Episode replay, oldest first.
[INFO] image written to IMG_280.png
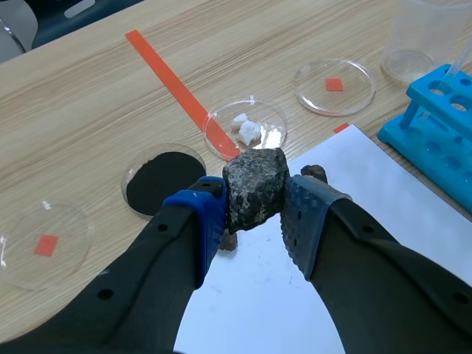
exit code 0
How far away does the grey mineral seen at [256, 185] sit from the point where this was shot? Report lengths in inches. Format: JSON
{"answer_in": 5.2}
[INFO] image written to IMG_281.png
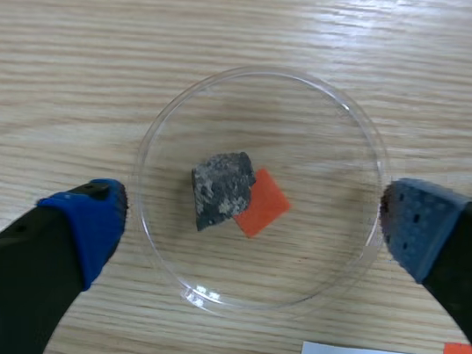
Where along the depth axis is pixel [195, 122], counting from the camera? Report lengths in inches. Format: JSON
{"answer_in": 5.1}
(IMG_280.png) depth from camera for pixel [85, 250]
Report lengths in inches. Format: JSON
{"answer_in": 12.7}
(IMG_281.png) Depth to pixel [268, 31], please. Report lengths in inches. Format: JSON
{"answer_in": 4.9}
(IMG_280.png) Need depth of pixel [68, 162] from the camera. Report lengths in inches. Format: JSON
{"answer_in": 15.2}
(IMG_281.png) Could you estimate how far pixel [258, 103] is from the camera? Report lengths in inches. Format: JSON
{"answer_in": 5.1}
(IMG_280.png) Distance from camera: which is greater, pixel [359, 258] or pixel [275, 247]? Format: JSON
{"answer": "pixel [275, 247]"}
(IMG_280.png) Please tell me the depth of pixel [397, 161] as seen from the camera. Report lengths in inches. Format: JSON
{"answer_in": 14.0}
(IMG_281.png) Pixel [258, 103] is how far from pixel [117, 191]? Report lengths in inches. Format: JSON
{"answer_in": 2.3}
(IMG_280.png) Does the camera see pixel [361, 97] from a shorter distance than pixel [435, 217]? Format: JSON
{"answer": false}
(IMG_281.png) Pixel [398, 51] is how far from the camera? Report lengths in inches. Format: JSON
{"answer_in": 4.9}
